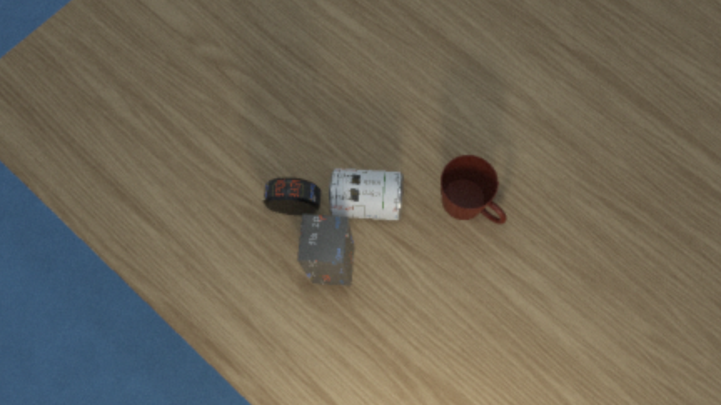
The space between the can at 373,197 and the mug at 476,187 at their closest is 0.055 m.
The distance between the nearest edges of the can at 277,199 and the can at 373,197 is 0.015 m.
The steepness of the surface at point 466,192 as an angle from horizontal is 1°.
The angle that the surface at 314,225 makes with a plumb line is 90°.
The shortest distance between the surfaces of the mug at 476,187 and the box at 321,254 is 0.146 m.
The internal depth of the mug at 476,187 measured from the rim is 0.079 m.
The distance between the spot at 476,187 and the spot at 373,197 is 0.182 m.
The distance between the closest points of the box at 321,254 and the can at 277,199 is 0.044 m.
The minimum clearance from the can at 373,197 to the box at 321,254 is 0.037 m.
